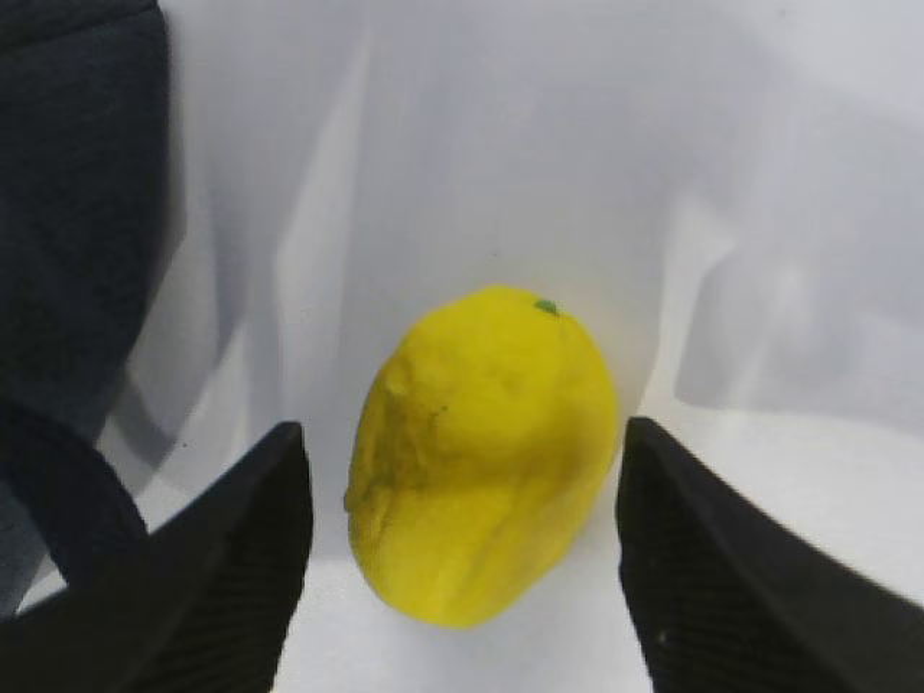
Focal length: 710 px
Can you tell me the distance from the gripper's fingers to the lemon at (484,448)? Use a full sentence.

The lemon at (484,448) is located 6 millimeters from the end effector's fingertips.

